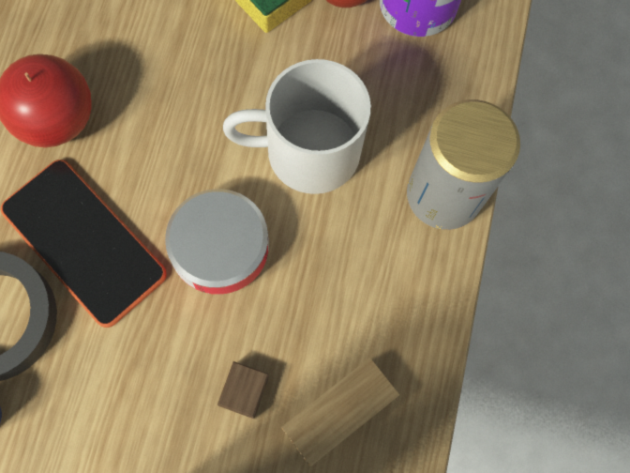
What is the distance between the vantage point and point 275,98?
623 millimetres

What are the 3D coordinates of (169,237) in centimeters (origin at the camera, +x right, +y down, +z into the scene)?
(-12.0, 0.1, 61.9)

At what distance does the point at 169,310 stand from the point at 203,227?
0.078m

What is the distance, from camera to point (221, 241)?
0.620 m

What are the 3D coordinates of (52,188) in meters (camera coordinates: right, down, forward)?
(-0.230, -0.042, 0.657)

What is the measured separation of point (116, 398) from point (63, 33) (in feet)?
1.140

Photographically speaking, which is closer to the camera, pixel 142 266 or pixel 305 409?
pixel 305 409

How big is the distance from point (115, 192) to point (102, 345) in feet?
0.445

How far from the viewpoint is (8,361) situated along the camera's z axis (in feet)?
1.954

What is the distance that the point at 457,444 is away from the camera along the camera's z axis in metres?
1.311

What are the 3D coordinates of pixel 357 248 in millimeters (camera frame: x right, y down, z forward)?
(37, 10, 659)

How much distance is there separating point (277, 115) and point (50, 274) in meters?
0.239

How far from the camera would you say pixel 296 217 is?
665 mm

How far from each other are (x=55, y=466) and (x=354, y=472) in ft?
0.781

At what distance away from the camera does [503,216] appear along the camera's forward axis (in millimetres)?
1436

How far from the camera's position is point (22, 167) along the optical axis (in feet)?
2.198

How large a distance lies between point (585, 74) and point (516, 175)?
0.264 m

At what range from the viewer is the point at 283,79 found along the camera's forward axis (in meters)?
0.613

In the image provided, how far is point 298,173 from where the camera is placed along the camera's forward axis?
2.075ft
